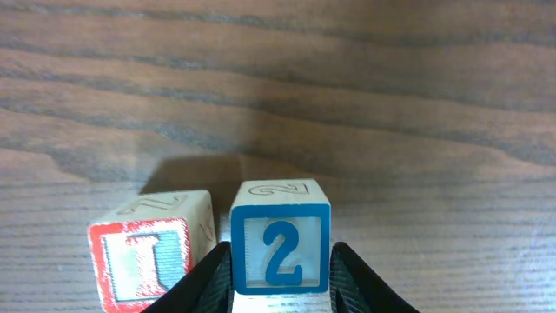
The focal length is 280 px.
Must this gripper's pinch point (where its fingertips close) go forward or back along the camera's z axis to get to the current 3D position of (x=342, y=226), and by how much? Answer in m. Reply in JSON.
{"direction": "forward", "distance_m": 0.021}

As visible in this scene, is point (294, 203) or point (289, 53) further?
point (289, 53)

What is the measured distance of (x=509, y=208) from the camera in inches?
4.59

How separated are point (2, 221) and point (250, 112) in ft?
0.36

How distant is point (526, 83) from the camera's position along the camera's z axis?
0.11 m

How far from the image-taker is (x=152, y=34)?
10.4cm

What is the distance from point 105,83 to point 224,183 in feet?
0.19

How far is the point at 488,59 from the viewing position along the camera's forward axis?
10.8 cm

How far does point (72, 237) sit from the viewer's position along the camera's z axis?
4.51 inches

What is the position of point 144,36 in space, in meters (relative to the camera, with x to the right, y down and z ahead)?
(-0.050, -0.045, 0.104)

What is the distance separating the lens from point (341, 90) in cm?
10.8

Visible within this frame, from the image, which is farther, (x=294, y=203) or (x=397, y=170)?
(x=397, y=170)

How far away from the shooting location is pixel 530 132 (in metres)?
0.11

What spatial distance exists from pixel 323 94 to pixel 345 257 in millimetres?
60

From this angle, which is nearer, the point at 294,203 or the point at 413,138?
the point at 294,203

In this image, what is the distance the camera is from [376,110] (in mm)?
110

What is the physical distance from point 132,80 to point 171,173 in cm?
3.8

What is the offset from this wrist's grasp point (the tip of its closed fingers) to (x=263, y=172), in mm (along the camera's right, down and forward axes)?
(-5, -27, 17)

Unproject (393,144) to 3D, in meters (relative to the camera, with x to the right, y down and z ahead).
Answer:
(0.045, -0.005, 0.112)

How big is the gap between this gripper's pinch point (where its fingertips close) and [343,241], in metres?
0.04

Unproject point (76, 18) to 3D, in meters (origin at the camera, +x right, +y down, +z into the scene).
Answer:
(-0.075, -0.051, 0.102)

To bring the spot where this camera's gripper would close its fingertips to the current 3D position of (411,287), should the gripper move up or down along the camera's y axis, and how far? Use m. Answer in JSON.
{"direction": "down", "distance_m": 0.023}

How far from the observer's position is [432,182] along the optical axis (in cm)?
11.4

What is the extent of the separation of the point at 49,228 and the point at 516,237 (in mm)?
195

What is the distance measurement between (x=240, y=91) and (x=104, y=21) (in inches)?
2.19
